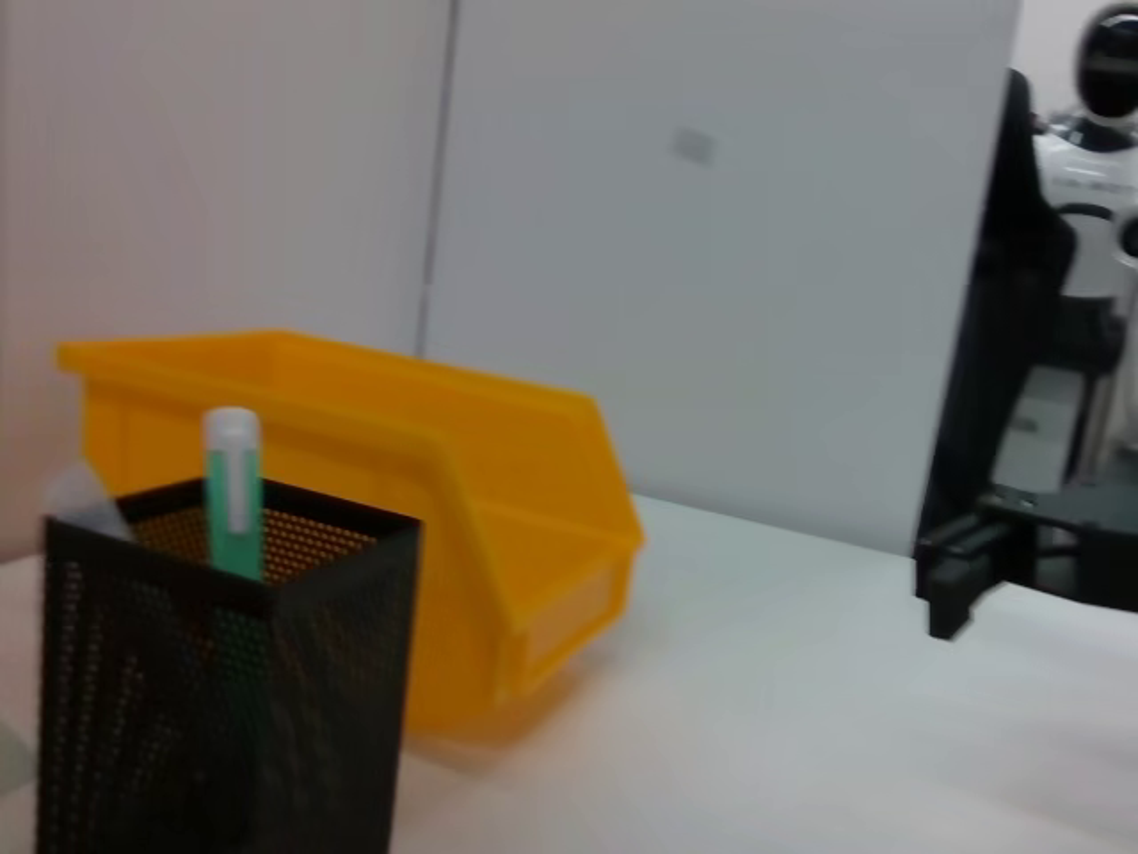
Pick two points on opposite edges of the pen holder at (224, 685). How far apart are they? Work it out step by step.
Real size ≈ 9.5 cm
Edge pixels: (40, 663), (407, 675)
Size in the image = sqrt((407 - 40)^2 + (675 - 663)^2) = 367 px
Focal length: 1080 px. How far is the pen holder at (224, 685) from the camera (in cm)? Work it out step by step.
Depth = focal length * real size / size in the image = 1080 * 9.5 / 367 = 28.0 cm
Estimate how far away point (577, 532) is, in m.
0.495
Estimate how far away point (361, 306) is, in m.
0.785
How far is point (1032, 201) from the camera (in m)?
1.418
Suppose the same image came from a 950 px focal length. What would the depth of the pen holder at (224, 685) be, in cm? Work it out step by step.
Depth = focal length * real size / size in the image = 950 * 9.5 / 367 = 24.6 cm
